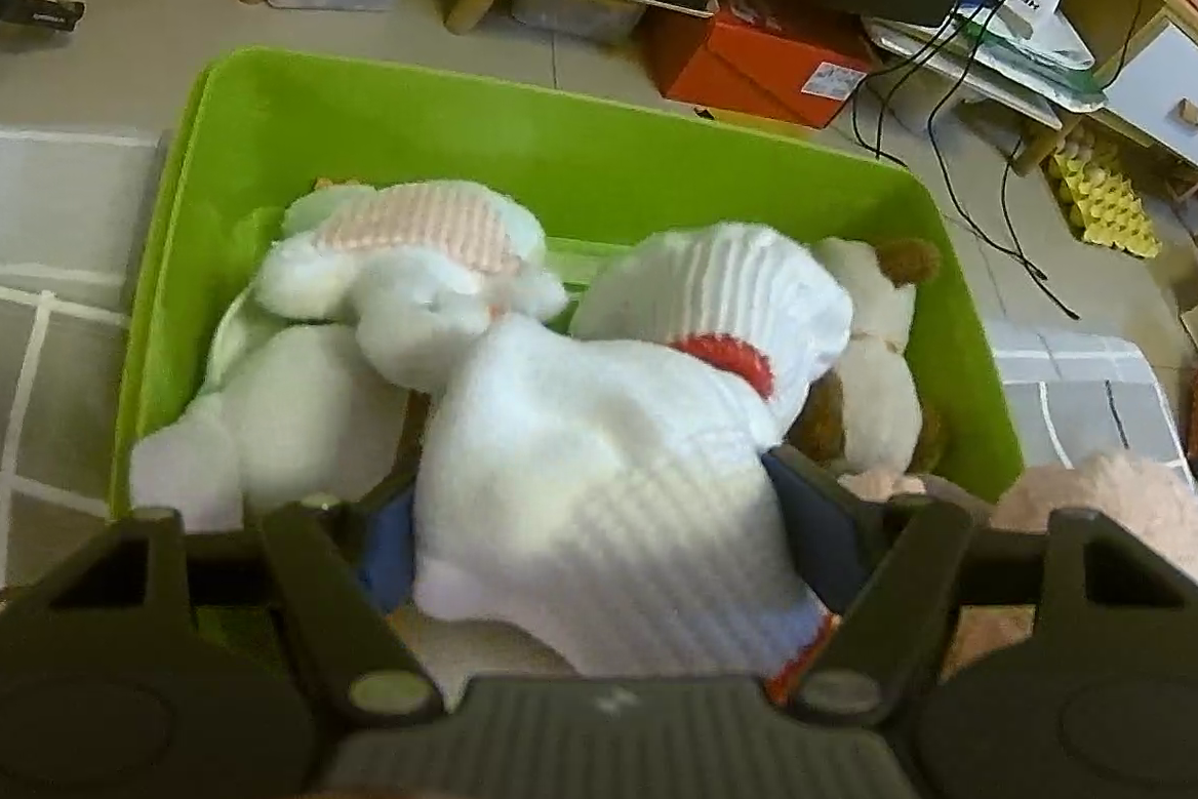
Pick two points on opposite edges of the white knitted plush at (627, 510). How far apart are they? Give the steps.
Actual size: about 6.2 cm
Endpoints: (420, 469), (786, 543)
Size in pixels = sqrt((786 - 420)^2 + (543 - 469)^2) = 373 px
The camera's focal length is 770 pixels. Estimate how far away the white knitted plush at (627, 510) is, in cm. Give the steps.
Distance from the camera = focal length * actual size / size in pixels = 770 * 6.2 / 373 = 12.8 cm
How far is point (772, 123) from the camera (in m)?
0.895
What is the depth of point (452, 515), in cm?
12.0
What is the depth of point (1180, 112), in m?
0.915
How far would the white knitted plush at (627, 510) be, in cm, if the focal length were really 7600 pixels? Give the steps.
Distance from the camera = focal length * actual size / size in pixels = 7600 * 6.2 / 373 = 126.3 cm
